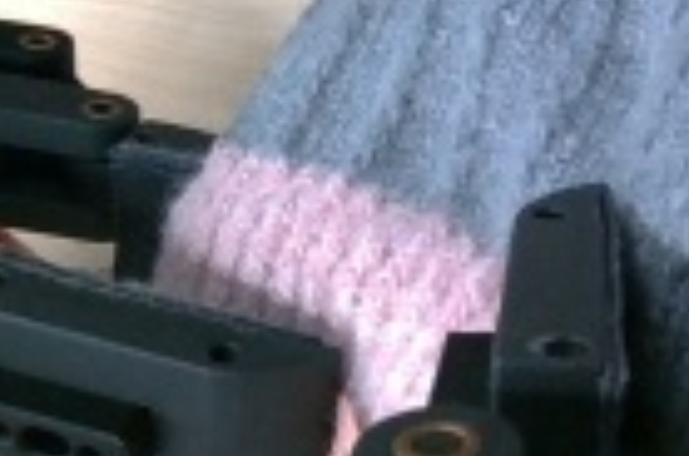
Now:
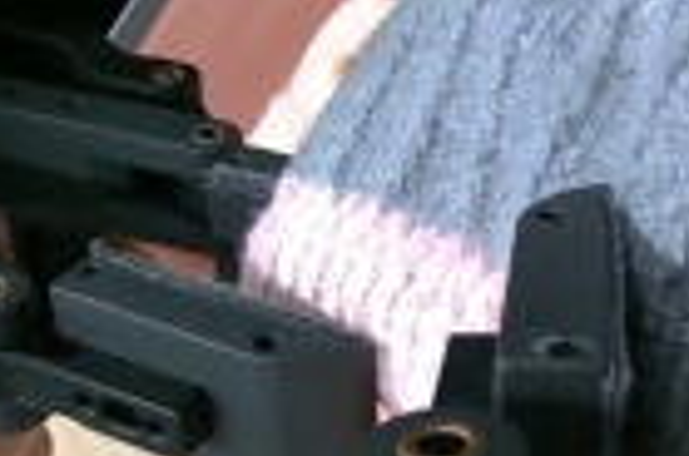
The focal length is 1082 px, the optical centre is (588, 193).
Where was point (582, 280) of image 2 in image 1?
on the gripper
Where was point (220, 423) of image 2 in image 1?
moved
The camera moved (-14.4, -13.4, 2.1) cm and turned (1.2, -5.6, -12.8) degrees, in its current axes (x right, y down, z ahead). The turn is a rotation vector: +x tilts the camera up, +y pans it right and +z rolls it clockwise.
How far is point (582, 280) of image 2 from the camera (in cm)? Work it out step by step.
In image 1: it moves with the camera, so can't triangulate
Depth ≈ 8.3 cm
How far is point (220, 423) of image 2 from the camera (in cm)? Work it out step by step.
In image 1: it moved, so can't triangulate
Depth ≈ 13.5 cm
